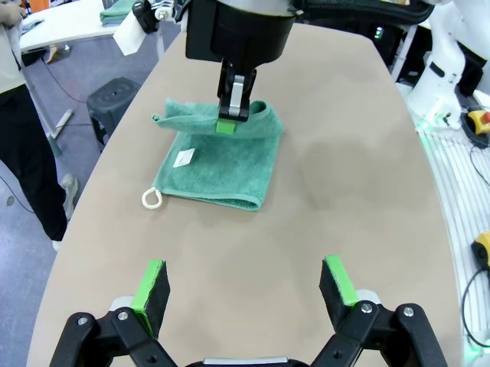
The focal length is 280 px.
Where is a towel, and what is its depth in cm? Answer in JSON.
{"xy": [218, 164], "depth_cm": 41.5}
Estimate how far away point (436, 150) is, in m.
0.671
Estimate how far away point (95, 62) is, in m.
2.207
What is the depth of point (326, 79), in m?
0.582
